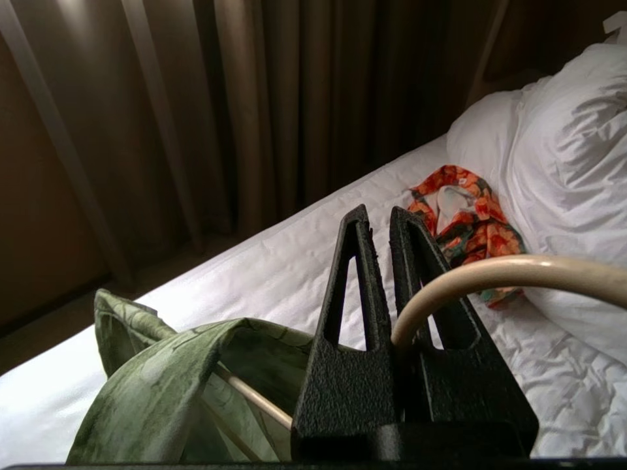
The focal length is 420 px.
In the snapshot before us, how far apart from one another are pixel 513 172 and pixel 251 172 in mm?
1085

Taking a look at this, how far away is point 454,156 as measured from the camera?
50.11 inches

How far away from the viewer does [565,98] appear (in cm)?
92.3

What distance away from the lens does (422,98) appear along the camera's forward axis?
7.305 ft

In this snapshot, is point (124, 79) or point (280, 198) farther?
point (280, 198)

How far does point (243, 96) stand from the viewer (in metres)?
1.599

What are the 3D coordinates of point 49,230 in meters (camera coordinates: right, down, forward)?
(-1.001, -0.017, 1.670)

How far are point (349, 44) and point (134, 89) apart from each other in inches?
35.27

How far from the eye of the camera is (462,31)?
6.342ft

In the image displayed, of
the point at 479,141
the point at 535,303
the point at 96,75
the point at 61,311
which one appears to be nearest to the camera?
the point at 535,303

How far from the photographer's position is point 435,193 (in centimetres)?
118.5

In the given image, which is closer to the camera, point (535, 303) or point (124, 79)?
point (535, 303)

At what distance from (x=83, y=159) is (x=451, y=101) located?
5.604 feet

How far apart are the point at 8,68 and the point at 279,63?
2.826 feet

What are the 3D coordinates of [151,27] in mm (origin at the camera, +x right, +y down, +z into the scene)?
(-559, -726, 1499)

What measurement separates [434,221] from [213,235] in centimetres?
132.2

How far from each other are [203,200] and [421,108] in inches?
49.94

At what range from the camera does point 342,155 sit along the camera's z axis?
2.137m

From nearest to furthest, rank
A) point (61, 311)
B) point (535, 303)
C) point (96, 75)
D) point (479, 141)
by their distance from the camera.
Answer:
1. point (535, 303)
2. point (479, 141)
3. point (96, 75)
4. point (61, 311)

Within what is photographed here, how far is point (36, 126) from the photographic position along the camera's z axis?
4.800 feet

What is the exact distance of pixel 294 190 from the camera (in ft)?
6.448

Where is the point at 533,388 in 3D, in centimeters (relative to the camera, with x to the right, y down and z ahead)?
(44.9, 31.3, 80.9)

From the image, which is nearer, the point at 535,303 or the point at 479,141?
the point at 535,303
